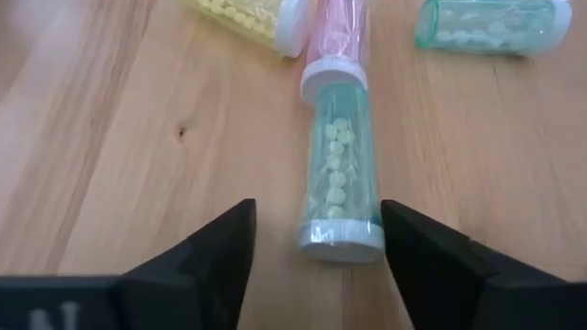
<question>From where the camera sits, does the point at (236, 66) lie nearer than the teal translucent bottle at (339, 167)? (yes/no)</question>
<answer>No</answer>
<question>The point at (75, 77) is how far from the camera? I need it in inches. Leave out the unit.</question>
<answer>5.3</answer>
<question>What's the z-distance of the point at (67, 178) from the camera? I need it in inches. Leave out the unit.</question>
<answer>4.4</answer>
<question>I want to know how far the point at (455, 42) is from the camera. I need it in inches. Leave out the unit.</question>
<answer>6.0</answer>
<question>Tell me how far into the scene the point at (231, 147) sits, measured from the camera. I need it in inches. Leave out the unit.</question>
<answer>4.9</answer>
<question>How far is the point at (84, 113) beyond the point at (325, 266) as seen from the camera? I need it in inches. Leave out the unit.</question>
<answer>0.8</answer>
